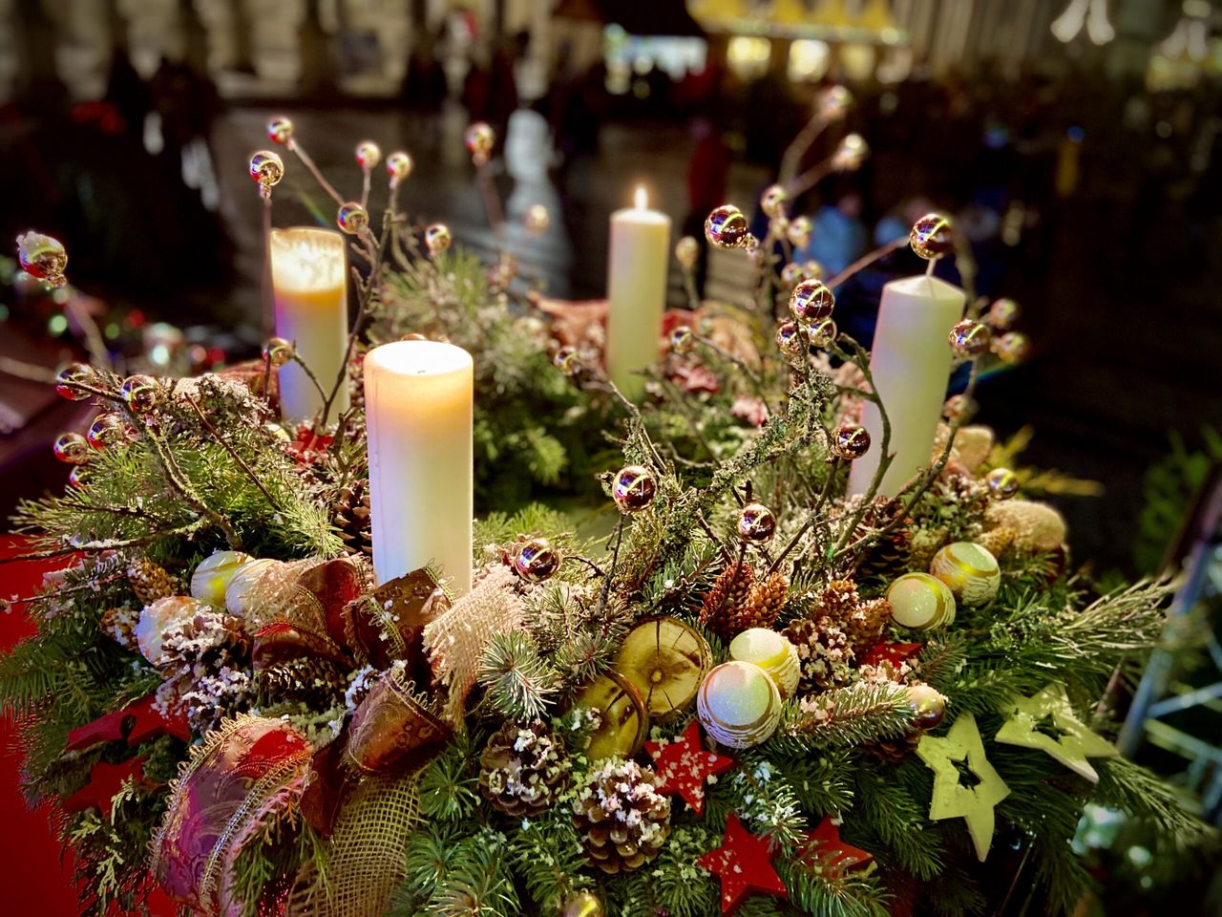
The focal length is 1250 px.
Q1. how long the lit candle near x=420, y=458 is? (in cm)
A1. Around 18.5 cm, longest side.

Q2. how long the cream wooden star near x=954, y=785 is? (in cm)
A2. Around 9.8 cm, longest side.

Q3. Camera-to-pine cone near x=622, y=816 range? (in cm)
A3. Its depth is about 80.9 cm.

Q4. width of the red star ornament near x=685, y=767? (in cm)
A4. Around 5.3 cm, I'd say.

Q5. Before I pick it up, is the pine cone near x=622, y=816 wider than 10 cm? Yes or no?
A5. no

